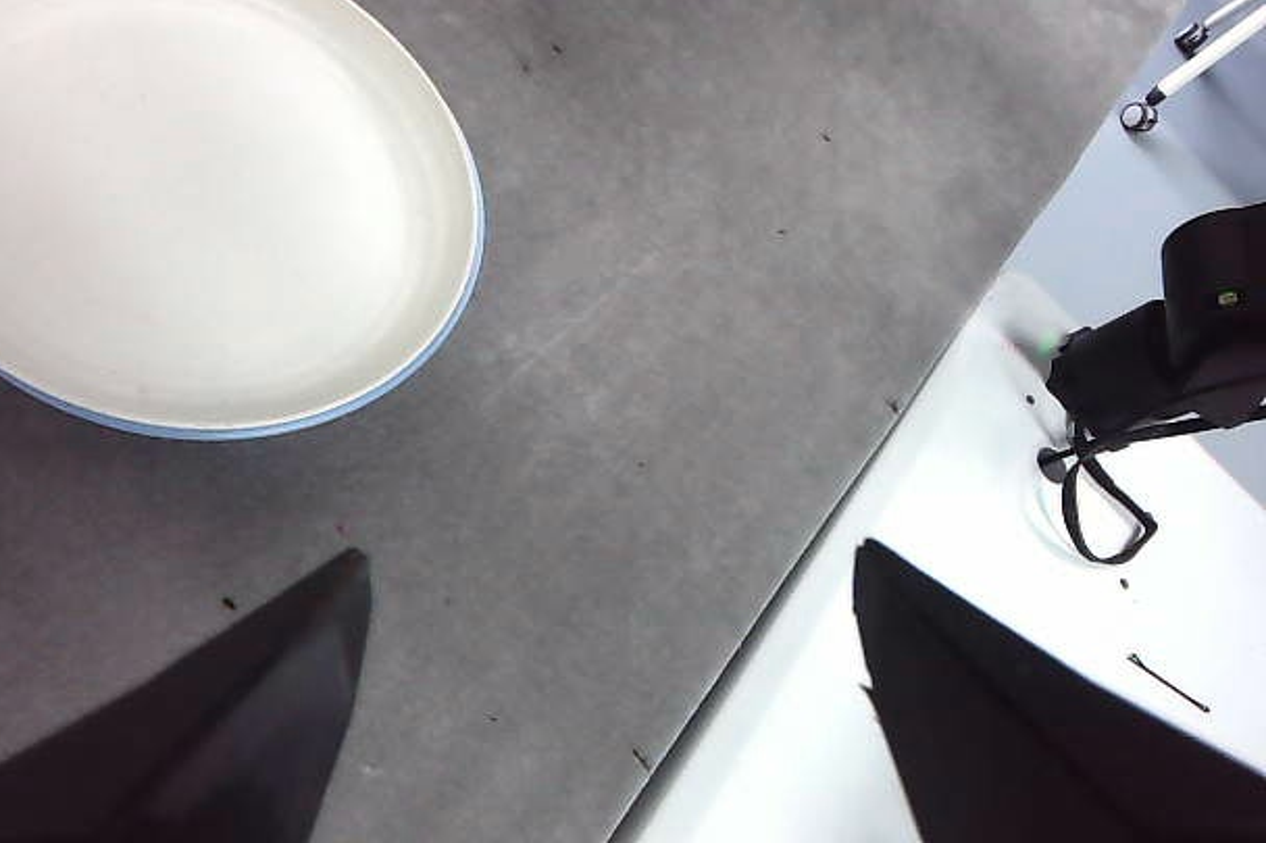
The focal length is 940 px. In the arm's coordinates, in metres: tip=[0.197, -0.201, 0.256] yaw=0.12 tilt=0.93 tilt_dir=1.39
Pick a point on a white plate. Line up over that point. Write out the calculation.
White plate: pixel (213, 209)
Where the gripper would land: (357, 760)
Offset right in the image ~ -0.080 m
Offset up in the image ~ 0.183 m
Image right, in the arm's axes = (cos(yaw), sin(yaw)) = (cos(0.12), sin(0.12)) = (0.993, 0.120)
Image up, in the arm's axes = (-sin(yaw), cos(yaw)) = (-0.120, 0.993)
Move = offset right * image right + offset up * image up = -0.080 * (0.993, 0.120) + 0.183 * (-0.120, 0.993) = (-0.101, 0.172) m
New position = tip + move = (0.197, -0.201) + (-0.101, 0.172) = (0.096, -0.029) m
Distance to move = sqrt((-0.101)**2 + 0.172**2) = 0.199 m
Lined up to begin with (within 0.02 m)? 0.199 >= 0.02, so no
